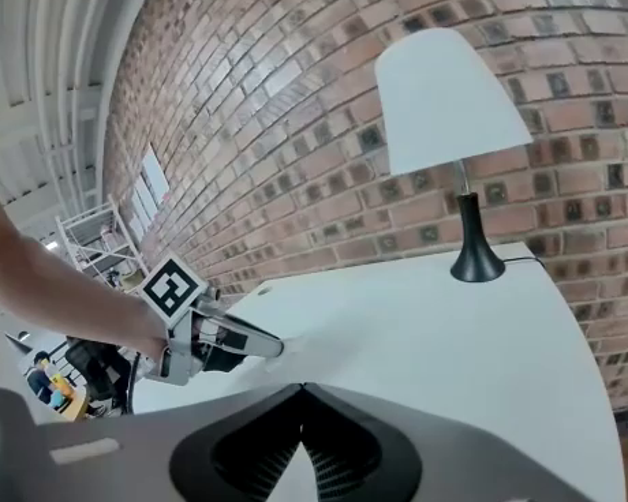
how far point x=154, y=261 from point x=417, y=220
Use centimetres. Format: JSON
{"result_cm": 200.9}
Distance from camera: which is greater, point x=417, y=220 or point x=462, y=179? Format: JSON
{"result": "point x=417, y=220"}
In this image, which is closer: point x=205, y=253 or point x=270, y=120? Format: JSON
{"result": "point x=270, y=120"}
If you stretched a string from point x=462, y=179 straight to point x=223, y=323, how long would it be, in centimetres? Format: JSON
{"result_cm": 40.1}
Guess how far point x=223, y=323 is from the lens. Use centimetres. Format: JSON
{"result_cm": 22.0}
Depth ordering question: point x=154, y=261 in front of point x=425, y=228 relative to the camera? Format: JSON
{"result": false}
